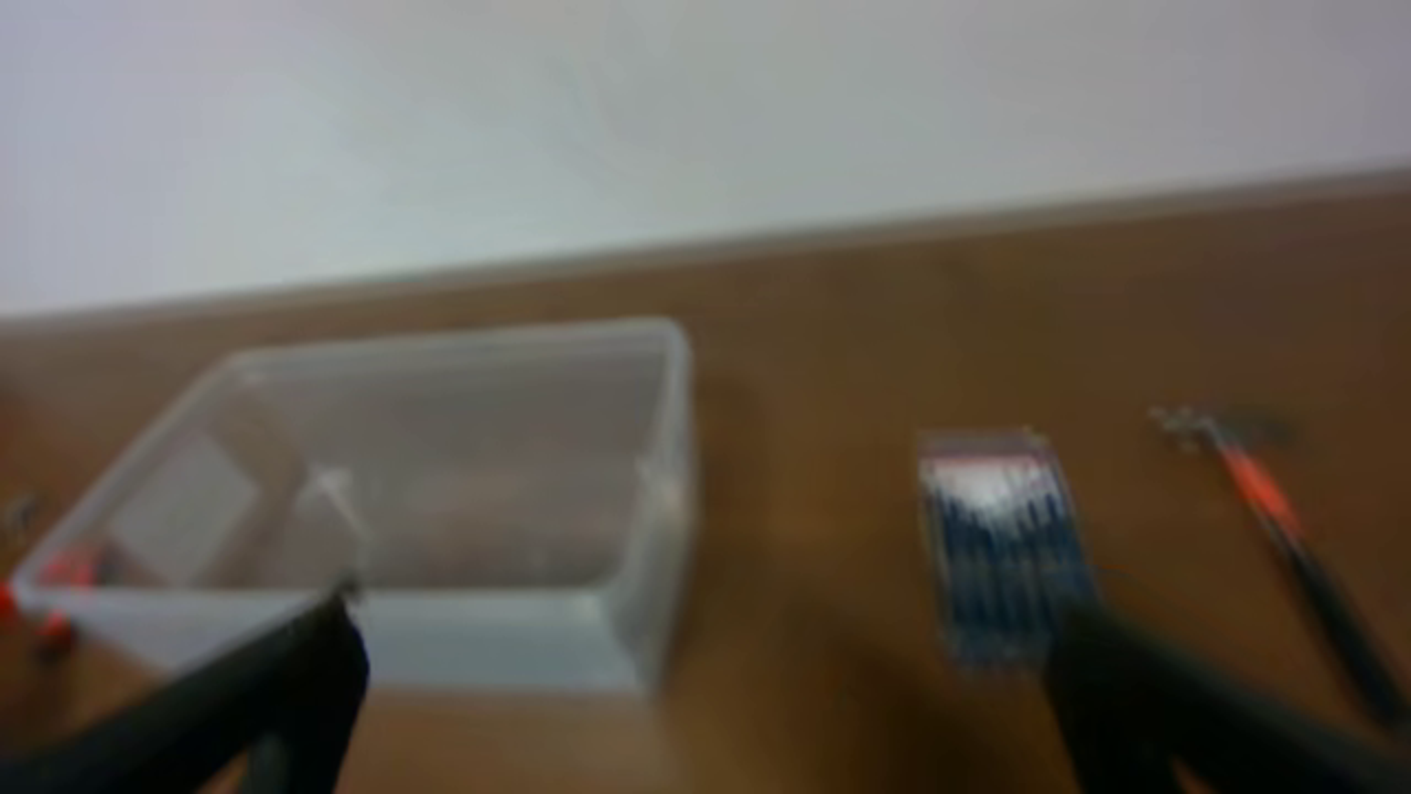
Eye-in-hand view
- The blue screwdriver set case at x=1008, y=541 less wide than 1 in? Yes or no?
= no
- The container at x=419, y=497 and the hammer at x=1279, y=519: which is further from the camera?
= container
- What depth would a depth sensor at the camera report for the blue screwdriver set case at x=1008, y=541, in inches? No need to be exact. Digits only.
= 14
